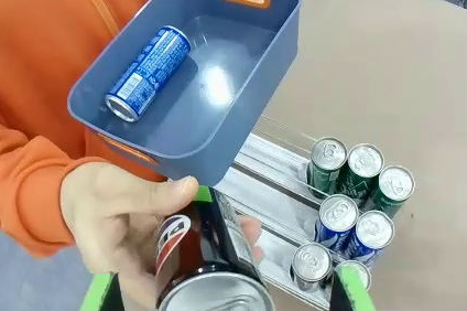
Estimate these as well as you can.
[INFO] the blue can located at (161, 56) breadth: 0.049 metres
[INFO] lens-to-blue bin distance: 0.493 metres
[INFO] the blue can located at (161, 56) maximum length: 0.138 metres
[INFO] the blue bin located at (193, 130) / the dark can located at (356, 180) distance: 0.239 metres
